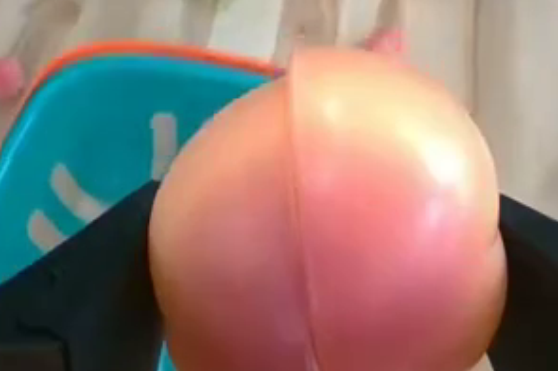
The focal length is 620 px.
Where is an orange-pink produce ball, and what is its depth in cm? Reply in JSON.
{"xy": [326, 256], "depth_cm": 7.3}
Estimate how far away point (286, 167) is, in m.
0.076
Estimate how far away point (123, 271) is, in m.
0.072
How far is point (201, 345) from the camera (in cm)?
7.9
